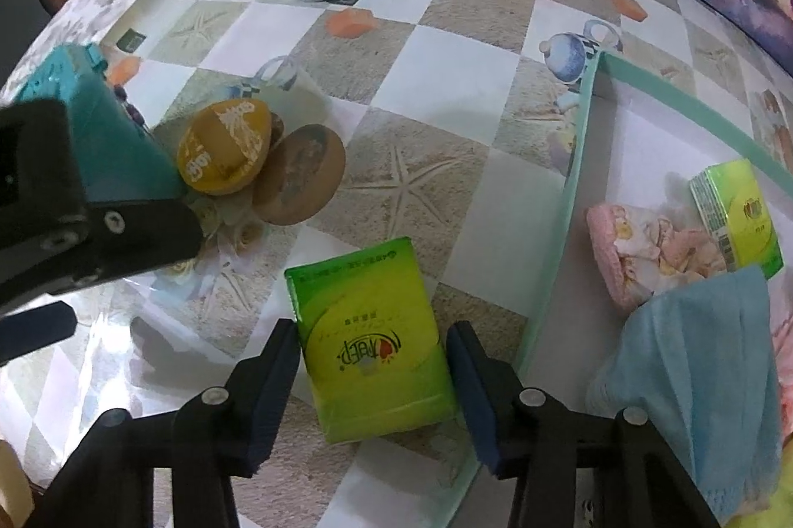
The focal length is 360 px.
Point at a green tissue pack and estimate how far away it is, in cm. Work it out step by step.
Location: (372, 341)
Edge pixels: (303, 361), (436, 325)
Size in pixels = sqrt((436 - 303)^2 + (361 - 325)^2) = 138 px
Actual size ≈ 4.5 cm
Depth = focal length * actual size / size in pixels = 360 * 4.5 / 138 = 11.7 cm
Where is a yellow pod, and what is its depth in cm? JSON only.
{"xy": [225, 153], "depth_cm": 15.2}
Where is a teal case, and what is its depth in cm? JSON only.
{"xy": [86, 112], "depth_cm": 9.4}
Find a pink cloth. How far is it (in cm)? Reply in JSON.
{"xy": [640, 241], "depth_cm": 10.7}
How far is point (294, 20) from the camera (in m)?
0.199
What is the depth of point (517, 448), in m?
0.063
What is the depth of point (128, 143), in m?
0.120
